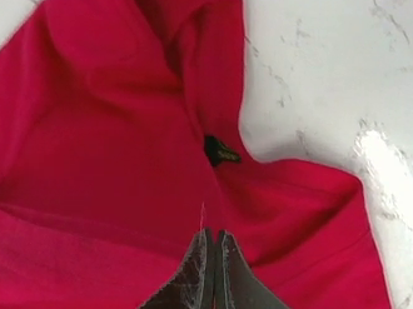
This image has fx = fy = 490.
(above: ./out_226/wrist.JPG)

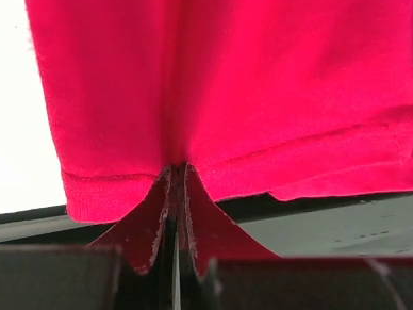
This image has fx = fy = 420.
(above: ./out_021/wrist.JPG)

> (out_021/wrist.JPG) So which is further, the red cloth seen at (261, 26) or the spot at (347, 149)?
the spot at (347, 149)
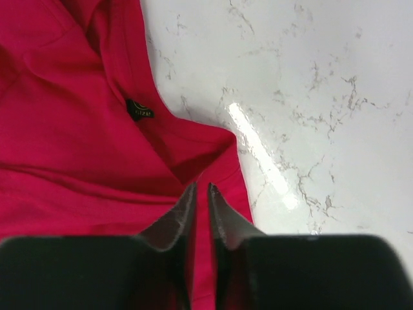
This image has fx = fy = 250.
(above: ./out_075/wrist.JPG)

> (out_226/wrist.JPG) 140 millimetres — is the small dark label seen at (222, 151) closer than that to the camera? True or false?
false
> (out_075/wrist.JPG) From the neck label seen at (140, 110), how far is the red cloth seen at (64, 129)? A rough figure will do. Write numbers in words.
sixty millimetres
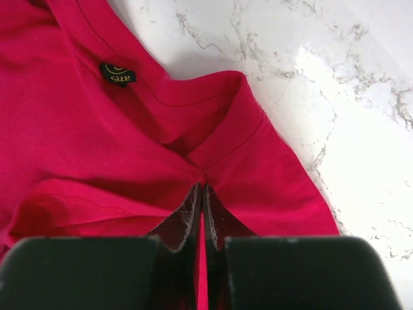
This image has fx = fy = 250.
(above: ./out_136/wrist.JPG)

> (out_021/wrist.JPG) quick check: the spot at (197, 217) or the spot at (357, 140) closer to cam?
the spot at (197, 217)
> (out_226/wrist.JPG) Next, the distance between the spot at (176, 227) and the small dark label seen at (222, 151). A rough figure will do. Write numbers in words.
forty-five millimetres
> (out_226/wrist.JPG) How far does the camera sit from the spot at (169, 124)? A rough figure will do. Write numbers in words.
two hundred fifty millimetres
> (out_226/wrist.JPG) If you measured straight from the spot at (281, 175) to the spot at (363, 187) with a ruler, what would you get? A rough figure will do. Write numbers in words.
forty-one millimetres
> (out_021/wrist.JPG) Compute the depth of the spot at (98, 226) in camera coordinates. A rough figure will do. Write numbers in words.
two hundred millimetres
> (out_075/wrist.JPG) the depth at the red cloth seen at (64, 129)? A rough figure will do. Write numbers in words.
one hundred eighty-nine millimetres
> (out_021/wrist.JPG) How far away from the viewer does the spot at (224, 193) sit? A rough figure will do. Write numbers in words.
one hundred seventy-six millimetres
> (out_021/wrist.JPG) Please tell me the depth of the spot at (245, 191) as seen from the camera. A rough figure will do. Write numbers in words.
one hundred seventy-seven millimetres
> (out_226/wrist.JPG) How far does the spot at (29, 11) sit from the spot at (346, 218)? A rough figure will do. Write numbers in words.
two hundred two millimetres
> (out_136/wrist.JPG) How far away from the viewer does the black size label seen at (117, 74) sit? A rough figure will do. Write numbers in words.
one hundred thirty-two millimetres
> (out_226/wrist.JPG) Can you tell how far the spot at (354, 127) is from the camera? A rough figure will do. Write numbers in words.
two hundred forty-three millimetres
